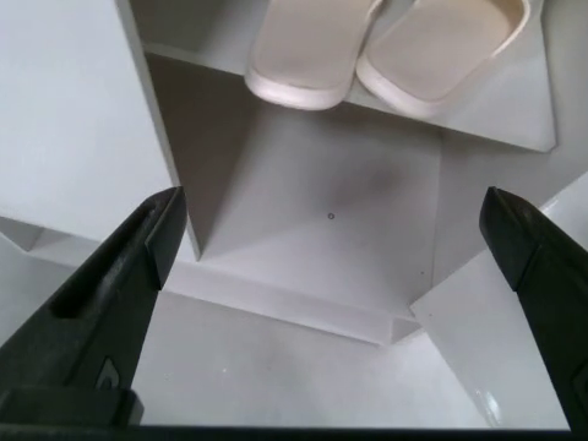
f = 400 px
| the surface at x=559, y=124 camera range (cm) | 27.8 |
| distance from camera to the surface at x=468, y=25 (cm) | 30.2 |
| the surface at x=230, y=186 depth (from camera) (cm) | 50.1 |
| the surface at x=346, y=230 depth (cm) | 47.7 |
